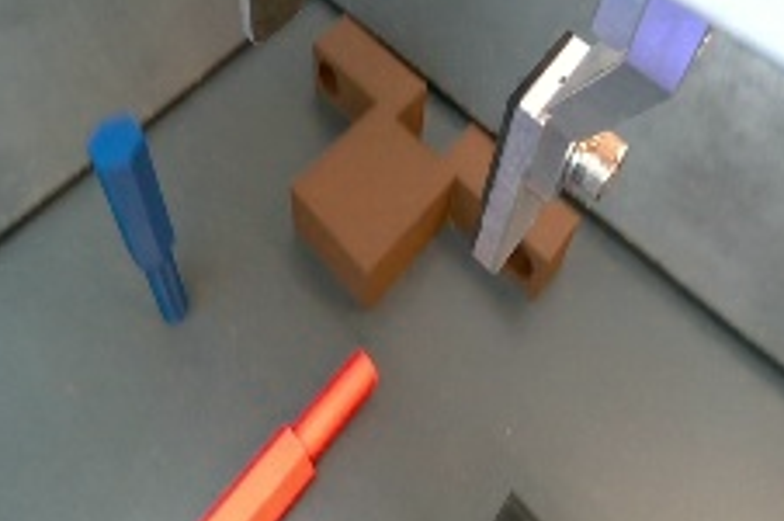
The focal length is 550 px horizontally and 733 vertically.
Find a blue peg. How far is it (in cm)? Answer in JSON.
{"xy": [116, 147], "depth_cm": 21.4}
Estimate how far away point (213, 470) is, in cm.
25.6
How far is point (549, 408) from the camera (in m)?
0.269
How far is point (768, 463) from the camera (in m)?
0.256
